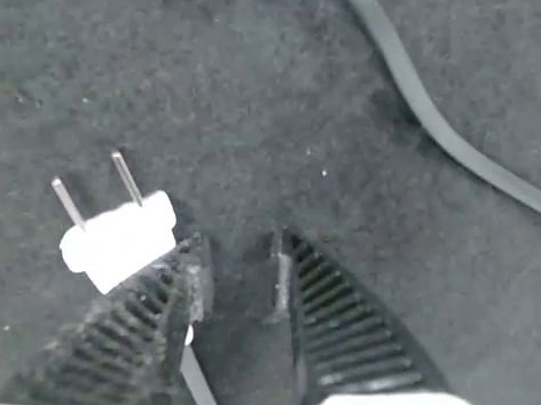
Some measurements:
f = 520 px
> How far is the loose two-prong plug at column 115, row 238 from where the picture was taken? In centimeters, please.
roughly 11.3 cm
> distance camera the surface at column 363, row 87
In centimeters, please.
roughly 11.4 cm
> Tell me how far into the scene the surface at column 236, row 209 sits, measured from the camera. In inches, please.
roughly 4.7 in
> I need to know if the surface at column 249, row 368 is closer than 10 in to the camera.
yes
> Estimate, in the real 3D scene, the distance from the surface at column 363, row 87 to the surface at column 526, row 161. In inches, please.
roughly 2.0 in
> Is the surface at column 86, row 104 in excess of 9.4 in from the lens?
no
